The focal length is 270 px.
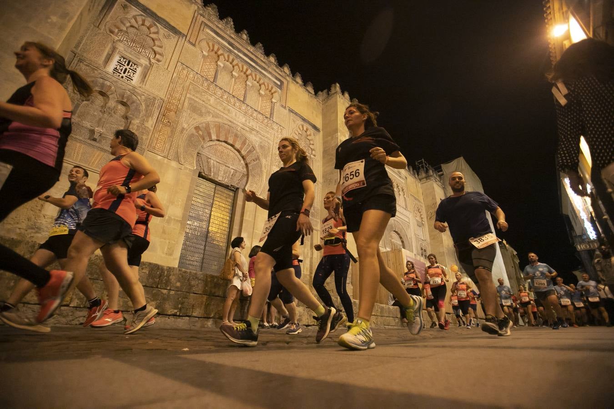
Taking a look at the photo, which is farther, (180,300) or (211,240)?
(211,240)

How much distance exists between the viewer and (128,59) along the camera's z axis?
23.9ft

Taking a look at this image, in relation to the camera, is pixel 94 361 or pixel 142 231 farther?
pixel 142 231

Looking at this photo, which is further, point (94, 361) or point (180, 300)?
point (180, 300)

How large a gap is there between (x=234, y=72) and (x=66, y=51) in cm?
488

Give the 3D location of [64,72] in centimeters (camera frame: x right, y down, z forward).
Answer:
(-181, -99, 204)

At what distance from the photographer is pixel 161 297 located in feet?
12.6

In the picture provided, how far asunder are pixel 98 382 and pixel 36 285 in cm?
157

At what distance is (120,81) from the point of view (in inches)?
275

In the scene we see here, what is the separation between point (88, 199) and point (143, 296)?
174cm

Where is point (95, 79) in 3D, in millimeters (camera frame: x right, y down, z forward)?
(-5088, -3000, 6559)

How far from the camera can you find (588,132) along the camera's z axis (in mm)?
1924

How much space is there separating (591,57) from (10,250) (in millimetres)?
3870

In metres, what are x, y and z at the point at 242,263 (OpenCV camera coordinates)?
(-1.06, 0.97, 4.47)

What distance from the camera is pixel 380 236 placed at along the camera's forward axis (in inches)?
81.7

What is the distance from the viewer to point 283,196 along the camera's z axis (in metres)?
2.53

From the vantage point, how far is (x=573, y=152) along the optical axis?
2.43 m

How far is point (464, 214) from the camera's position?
3.43 m

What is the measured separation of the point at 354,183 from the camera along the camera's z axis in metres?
2.27

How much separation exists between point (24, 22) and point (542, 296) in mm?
11757

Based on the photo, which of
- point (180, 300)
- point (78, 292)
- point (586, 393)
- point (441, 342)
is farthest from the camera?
point (180, 300)

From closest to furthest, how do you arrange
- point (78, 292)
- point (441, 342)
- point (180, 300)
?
point (441, 342) < point (78, 292) < point (180, 300)

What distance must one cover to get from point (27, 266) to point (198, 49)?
923 centimetres
